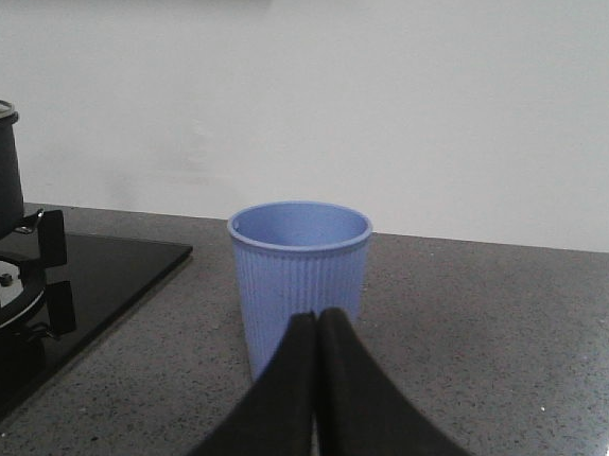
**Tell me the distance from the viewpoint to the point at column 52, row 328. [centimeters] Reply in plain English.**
About 38.2 cm.

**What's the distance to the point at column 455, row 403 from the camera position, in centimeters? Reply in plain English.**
31.7 cm, roughly.

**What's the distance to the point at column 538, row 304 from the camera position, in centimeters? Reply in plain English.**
The camera is 43.8 cm from the point at column 538, row 304.

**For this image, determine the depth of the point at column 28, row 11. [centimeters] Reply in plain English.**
That's 59.8 cm.

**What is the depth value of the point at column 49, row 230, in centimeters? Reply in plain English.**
Roughly 43.8 cm from the viewpoint.

